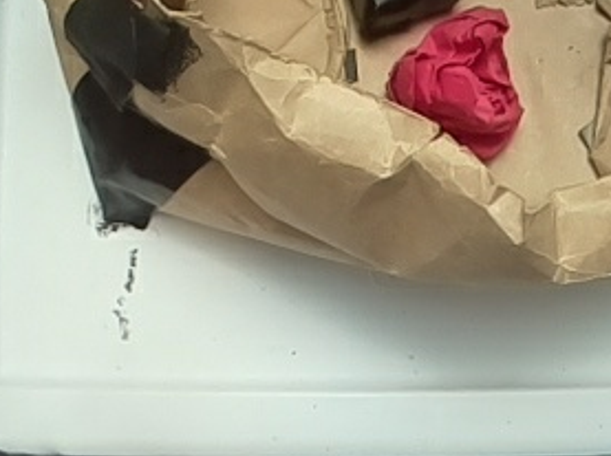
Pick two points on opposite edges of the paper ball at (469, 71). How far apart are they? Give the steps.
Physical size ≈ 4.6 cm
Edges: (422, 39), (522, 107)
Size in pixels = √((522 − 422)² + (107 − 39)²) = 121 px
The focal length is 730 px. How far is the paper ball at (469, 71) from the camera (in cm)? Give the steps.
Depth = focal length × physical size ÷ size in pixels = 730 × 4.6 ÷ 121 = 27.8 cm
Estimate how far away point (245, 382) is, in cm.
28.5
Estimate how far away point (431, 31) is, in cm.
26.8
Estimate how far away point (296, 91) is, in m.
0.184
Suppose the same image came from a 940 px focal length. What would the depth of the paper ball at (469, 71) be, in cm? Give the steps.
Depth = focal length × physical size ÷ size in pixels = 940 × 4.6 ÷ 121 = 35.7 cm
